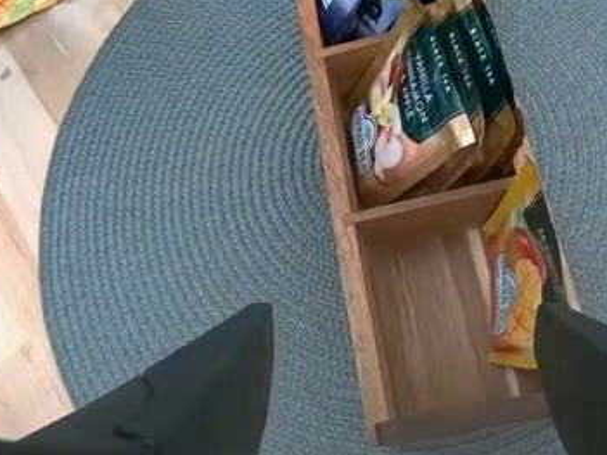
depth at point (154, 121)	31.4 cm.
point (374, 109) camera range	24.0 cm.
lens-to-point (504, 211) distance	20.5 cm.
